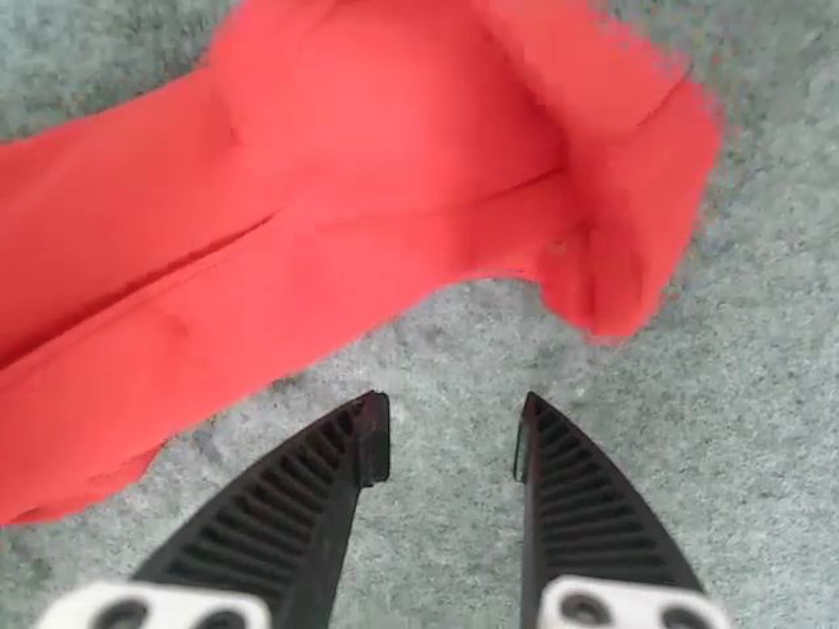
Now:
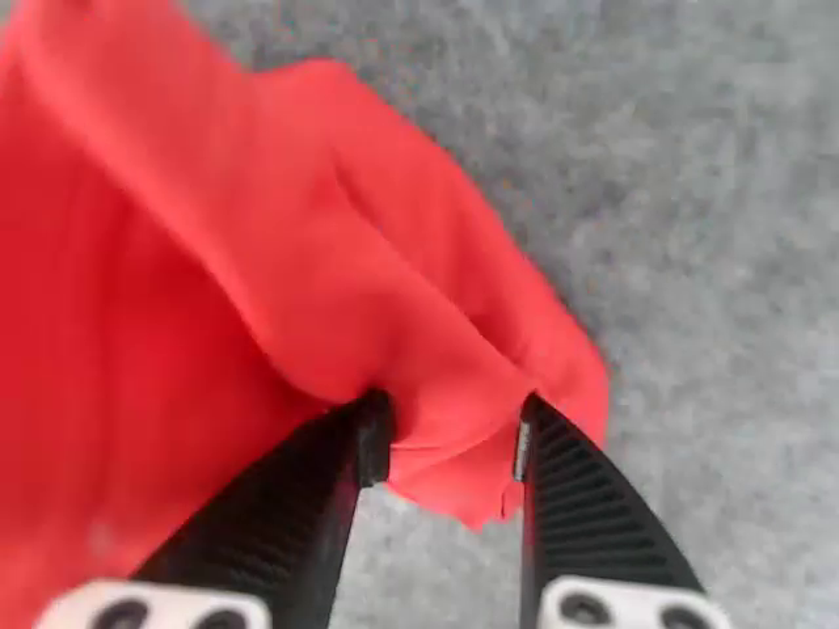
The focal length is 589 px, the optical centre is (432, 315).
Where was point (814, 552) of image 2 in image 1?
[716, 448]
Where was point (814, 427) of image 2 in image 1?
[697, 338]
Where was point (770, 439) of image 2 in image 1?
[666, 348]
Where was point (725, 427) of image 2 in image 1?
[633, 339]
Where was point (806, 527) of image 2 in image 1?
[706, 425]
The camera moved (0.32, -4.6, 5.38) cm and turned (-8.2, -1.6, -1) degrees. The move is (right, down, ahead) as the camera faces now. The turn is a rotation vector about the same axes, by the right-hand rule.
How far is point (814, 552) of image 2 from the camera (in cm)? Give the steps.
Same point in image 1: (716, 448)
Lens distortion: small
Without the rotation = (716, 448) rotated by (8.2, 1.6, 1) degrees = (728, 368)
Shift in y = 368 - 552 = -184 px
Pixels from centre = 368 - 315 = 53 px
Depth = (focal length × move down - pixels from centre × move ahead) / shift = (589 × (-4.6) - 53 × 5.38) / (-184) = (-2709.4 - 285.14) / (-184) = -2994.54 / (-184) = 16.3 cm
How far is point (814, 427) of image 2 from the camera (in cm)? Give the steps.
Same point in image 1: (697, 338)
Lens distortion: small
Without the rotation = (697, 338) rotated by (8.2, 1.6, 1) degrees = (718, 258)
Shift in y = 258 - 427 = -169 px
Pixels from centre = 258 - 315 = -57 px
Depth = (focal length × move down - pixels from centre × move ahead) / shift = (589 × (-4.6) - (-57) × 5.38) / (-169) = (-2709.4 - (-306.66)) / (-169) = -2402.74 / (-169) = 14.2 cm
